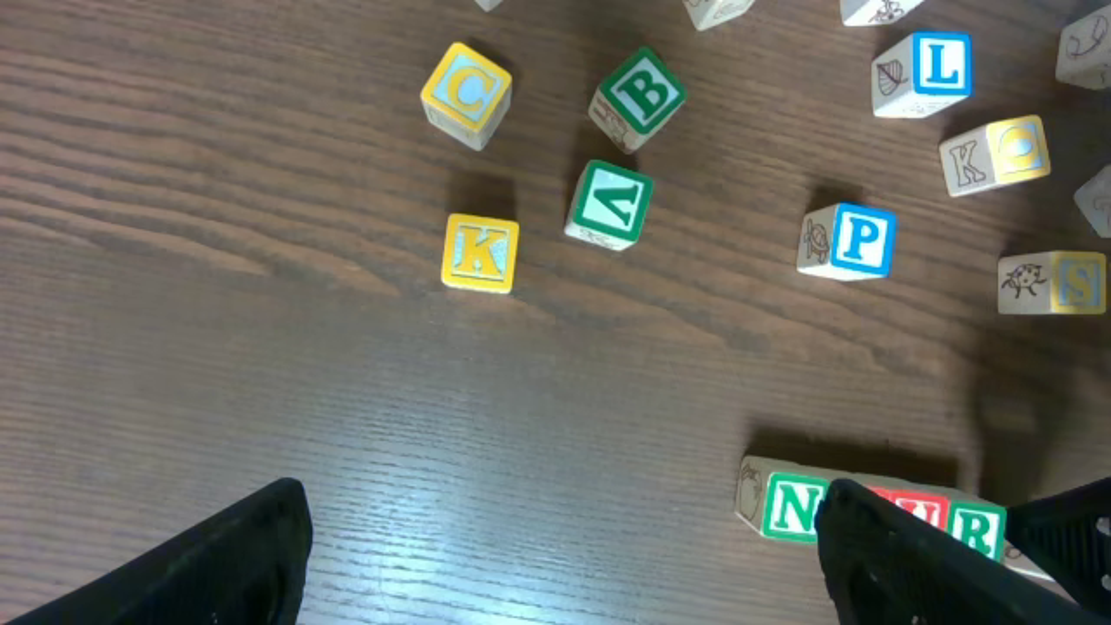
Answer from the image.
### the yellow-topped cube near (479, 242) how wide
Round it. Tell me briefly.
The width of the yellow-topped cube near (479, 242) is 3 centimeters.

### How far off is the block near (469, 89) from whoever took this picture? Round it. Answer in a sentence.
Seen from the camera, the block near (469, 89) lies at a depth of 24 centimeters.

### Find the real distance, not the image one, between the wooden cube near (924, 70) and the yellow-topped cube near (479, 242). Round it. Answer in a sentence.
The distance separating the wooden cube near (924, 70) and the yellow-topped cube near (479, 242) is roughly 22 centimeters.

